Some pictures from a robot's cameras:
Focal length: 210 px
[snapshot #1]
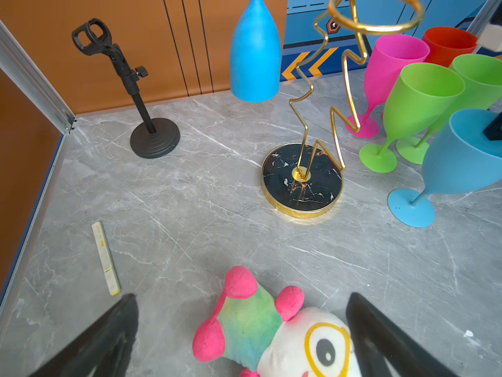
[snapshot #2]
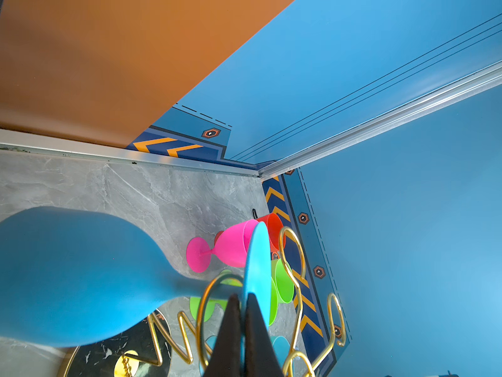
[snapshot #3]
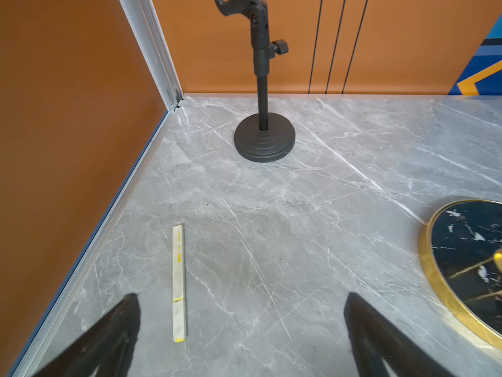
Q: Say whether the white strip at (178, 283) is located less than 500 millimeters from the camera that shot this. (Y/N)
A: Y
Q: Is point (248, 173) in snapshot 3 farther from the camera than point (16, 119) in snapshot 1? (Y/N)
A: N
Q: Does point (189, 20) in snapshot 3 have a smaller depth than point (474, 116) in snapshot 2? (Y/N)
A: Y
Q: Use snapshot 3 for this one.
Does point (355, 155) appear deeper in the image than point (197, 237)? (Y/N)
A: Y
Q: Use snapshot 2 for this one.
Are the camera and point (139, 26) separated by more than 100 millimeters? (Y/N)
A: Y
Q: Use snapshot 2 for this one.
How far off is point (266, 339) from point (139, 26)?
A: 284 millimeters
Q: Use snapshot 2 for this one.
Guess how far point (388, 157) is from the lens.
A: 713 millimeters
